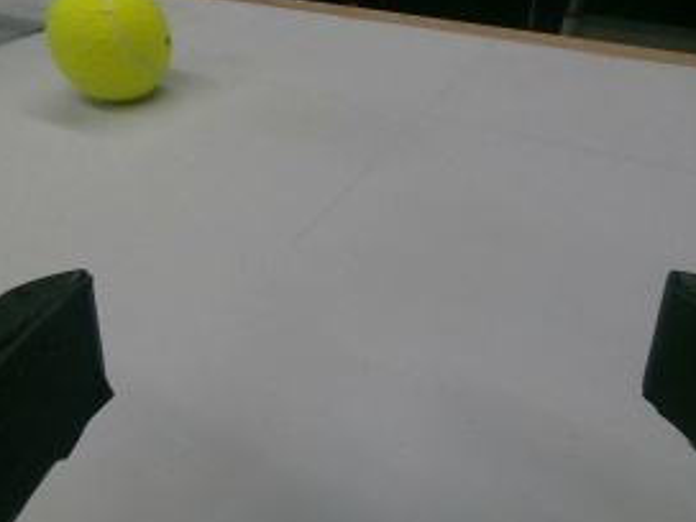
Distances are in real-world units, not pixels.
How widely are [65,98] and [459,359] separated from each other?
0.937ft

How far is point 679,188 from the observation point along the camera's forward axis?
25.4 cm

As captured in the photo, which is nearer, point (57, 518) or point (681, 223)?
point (57, 518)

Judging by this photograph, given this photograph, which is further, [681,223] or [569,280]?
[681,223]

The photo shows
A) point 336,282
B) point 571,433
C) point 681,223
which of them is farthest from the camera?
point 681,223

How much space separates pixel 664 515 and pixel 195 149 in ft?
0.79

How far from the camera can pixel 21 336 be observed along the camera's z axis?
0.07 metres

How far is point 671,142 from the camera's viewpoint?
0.940 feet

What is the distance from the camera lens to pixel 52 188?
247mm

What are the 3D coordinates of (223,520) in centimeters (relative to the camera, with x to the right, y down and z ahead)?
(-3.0, 6.3, 13.1)

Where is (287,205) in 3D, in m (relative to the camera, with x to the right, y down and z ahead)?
(-0.026, -0.023, 0.238)

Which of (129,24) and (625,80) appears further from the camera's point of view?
(625,80)

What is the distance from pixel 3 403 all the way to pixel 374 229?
0.570 ft

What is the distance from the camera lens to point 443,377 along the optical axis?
0.17m

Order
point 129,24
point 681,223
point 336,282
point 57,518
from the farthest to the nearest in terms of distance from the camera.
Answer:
point 129,24, point 681,223, point 336,282, point 57,518

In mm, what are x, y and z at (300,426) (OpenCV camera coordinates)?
(-13, 46, 153)

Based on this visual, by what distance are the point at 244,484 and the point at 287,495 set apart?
0.01 m

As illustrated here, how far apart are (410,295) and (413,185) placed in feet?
0.24

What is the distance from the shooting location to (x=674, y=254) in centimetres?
21.6

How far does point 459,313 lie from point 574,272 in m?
0.05

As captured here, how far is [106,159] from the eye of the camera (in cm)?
26.8

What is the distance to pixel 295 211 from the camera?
23.4cm

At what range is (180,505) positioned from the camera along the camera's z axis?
0.13m
